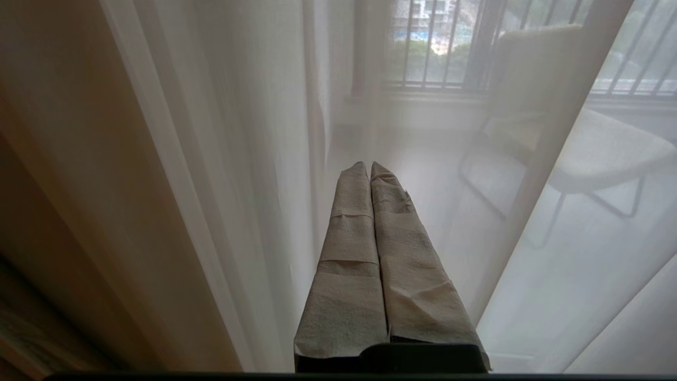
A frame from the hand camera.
From the look of it, the surface at [74, 326] is sixty-five centimetres from the camera.
The camera is separated from the surface at [65, 311] by sixty-four centimetres.
From the surface at [65, 311] to the surface at [74, 326] it is four centimetres.
